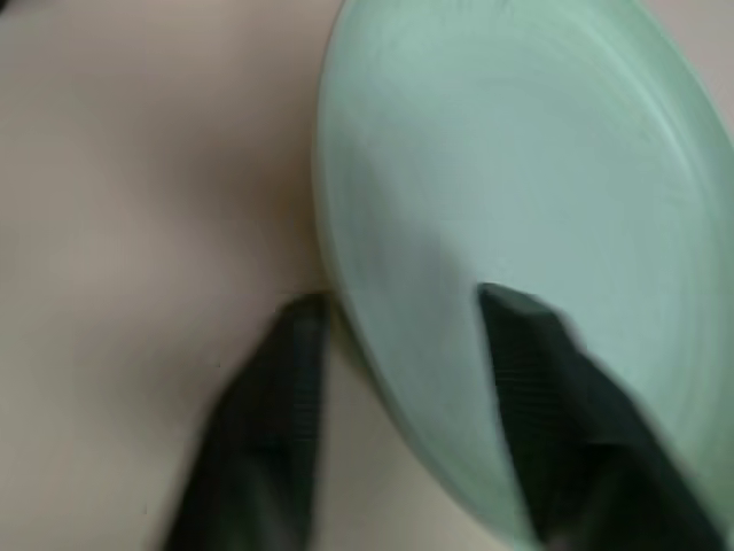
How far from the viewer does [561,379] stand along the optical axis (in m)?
0.069

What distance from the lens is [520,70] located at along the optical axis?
16.1 cm

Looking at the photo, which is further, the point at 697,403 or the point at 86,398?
the point at 697,403

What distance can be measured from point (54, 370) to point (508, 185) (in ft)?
0.441

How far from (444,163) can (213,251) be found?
0.234 feet

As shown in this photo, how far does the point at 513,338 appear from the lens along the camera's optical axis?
3.30 inches

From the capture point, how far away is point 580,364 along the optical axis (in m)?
0.071

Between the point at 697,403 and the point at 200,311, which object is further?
the point at 697,403

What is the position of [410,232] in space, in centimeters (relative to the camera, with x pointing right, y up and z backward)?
(1.3, 1.2, -12.5)

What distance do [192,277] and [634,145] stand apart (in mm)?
178

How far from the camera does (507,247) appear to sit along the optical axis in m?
0.140

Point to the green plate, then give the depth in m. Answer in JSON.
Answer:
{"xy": [505, 196], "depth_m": 0.145}

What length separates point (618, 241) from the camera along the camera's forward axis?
172 millimetres

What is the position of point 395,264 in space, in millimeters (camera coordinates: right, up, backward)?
(9, 3, -120)

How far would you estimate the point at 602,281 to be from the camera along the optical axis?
0.163 metres

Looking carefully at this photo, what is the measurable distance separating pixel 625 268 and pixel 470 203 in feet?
0.254

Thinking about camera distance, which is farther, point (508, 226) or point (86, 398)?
point (508, 226)

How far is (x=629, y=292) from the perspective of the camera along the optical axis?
0.168 meters
